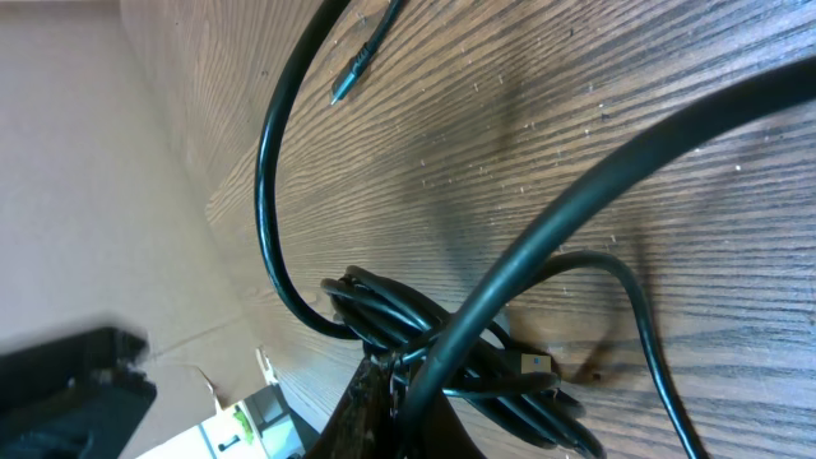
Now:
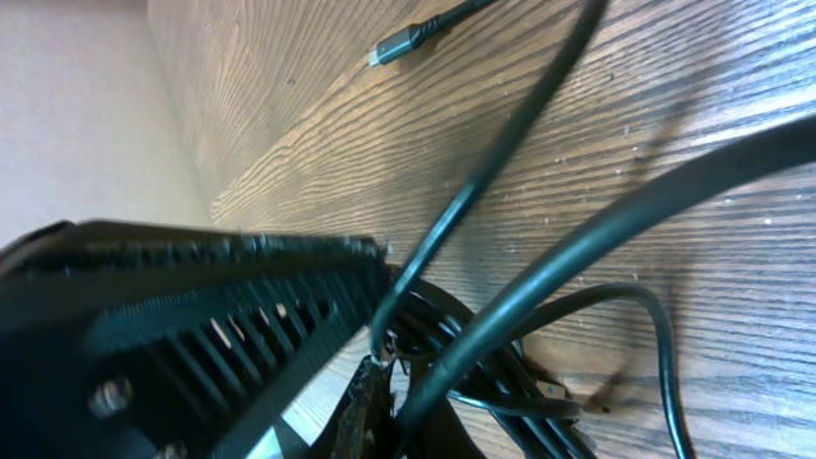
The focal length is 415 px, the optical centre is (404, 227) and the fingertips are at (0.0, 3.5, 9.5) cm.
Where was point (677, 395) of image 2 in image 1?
[662, 356]
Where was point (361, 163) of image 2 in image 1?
[339, 150]
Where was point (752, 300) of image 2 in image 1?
[729, 251]
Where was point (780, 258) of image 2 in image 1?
[754, 204]
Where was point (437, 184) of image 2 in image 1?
[414, 163]
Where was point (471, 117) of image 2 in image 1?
[439, 90]
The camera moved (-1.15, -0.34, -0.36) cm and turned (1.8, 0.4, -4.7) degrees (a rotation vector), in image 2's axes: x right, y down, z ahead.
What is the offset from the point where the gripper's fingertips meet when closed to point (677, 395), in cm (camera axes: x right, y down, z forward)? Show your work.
Same point in image 1: (662, 356)
Lens distortion: small
Without the rotation = (662, 356) rotated by (-1.8, -0.4, 4.7) degrees = (649, 391)
Shift in x = 649 - 677 = -28 px
Pixels from centre = 649 - 404 = 245 px
Depth = (focal length × move right - pixels from centre × move ahead) / shift = (415 × (-1.15) - 245 × (-0.36)) / (-28) = (-477.25 - (-88.2)) / (-28) = -389.05 / (-28) = 13.9 cm
Right of the camera ≈ 9.3 cm
Down from the camera ≈ 5.7 cm
From the fingertips = (right, down, depth) - fingertips = (9.3, 5.7, 13.9) - (0.0, 3.5, 9.5) = (9.3, 2.2, 4.4) cm
Between the fingers? no
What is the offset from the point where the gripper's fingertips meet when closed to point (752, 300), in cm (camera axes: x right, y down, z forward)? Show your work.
Same point in image 1: (729, 251)
Lens distortion: small
Without the rotation = (729, 251) rotated by (-1.8, -0.4, 4.7) degrees = (722, 290)
Shift in x = 722 - 752 = -30 px
Pixels from centre = 722 - 404 = 318 px
Depth = (focal length × move right - pixels from centre × move ahead) / shift = (415 × (-1.15) - 318 × (-0.36)) / (-30) = (-477.25 - (-114.48)) / (-30) = -362.77 / (-30) = 12.1 cm
Right of the camera ≈ 10.3 cm
Down from the camera ≈ 2.2 cm
From the fingertips = (right, down, depth) - fingertips = (10.3, 2.2, 12.1) - (0.0, 3.5, 9.5) = (10.3, -1.3, 2.6) cm
Between the fingers? no
